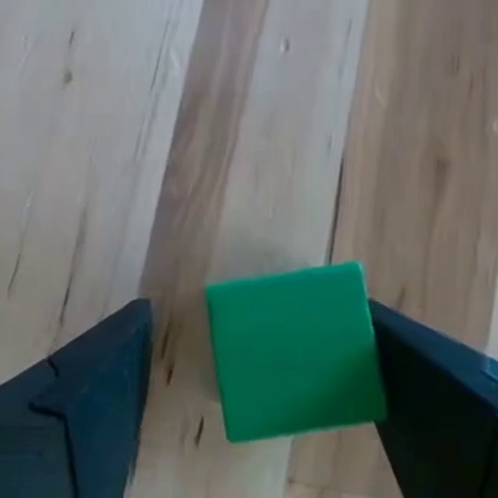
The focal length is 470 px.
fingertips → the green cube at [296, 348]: 0.022 meters
